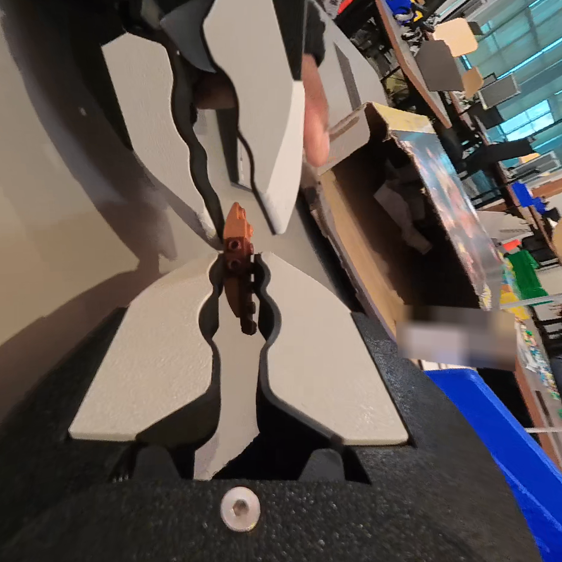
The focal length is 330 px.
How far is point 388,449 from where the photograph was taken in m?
0.066

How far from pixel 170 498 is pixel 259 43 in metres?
0.135

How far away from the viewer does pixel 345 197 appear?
40.1 centimetres

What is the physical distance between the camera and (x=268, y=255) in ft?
0.405

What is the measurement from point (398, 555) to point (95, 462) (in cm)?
4.9

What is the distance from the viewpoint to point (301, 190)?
335 millimetres

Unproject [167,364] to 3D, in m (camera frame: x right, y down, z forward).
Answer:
(-0.027, 0.019, 0.075)

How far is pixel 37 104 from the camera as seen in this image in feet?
0.517

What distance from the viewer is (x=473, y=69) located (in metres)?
3.969

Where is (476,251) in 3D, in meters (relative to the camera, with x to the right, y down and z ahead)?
(0.231, -0.037, 0.439)

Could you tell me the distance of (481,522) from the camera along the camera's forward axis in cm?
5.8

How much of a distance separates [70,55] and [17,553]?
9.53 inches

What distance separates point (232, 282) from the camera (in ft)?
0.420

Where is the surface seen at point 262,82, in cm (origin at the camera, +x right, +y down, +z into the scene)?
(-0.8, -7.2, 11.9)

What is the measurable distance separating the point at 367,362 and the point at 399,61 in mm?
2443

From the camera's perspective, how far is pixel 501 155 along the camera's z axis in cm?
363.4
